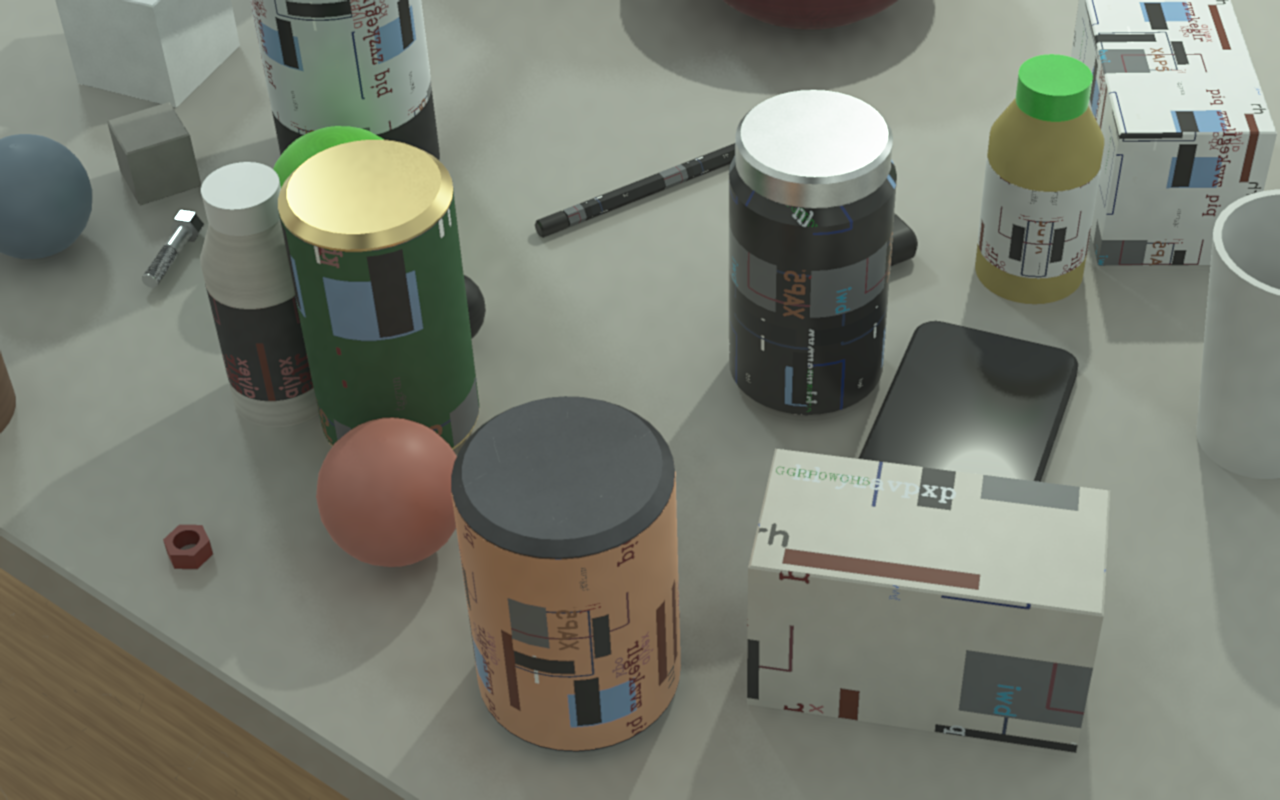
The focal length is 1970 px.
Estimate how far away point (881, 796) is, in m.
0.68
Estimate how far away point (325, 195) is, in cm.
73.5
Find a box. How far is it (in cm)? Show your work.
Pixel: (927, 598)
Edges: (748, 578), (1101, 622)
Span in the image = √((1101 - 748)² + (622 - 578)²) = 356 px
Physical span ≈ 11.6 cm
Distance = focal length × physical span / span in the image = 1970 × 11.6 / 356 = 64.2 cm
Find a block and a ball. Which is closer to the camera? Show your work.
Block: pixel (154, 153), depth ≈ 92.0 cm
Ball: pixel (388, 492), depth ≈ 72.4 cm
Depths: 72.4 < 92.0
Closer: ball
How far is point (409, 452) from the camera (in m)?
0.73
